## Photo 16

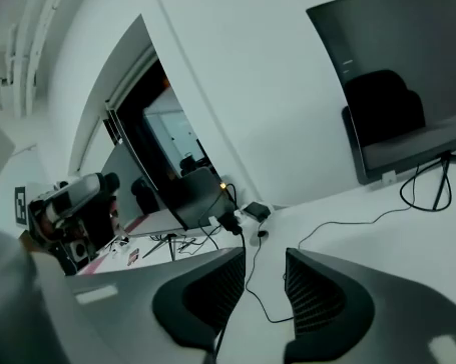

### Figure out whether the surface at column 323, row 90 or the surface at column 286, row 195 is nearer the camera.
surface at column 323, row 90

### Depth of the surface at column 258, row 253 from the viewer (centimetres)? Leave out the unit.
39.1

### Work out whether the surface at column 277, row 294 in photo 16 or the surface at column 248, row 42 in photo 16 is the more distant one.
surface at column 248, row 42 in photo 16

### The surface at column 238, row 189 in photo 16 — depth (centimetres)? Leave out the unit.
61.2

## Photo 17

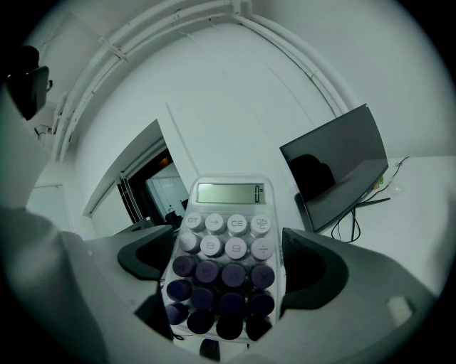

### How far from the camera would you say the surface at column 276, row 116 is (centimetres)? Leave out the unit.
53.8

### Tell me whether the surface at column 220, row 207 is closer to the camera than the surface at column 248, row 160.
yep

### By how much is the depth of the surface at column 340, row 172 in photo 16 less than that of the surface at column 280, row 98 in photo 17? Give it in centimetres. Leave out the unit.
7.9

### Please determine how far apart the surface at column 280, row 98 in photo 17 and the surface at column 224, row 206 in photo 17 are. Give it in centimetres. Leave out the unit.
75.6

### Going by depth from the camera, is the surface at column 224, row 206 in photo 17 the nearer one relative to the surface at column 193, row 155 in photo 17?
yep

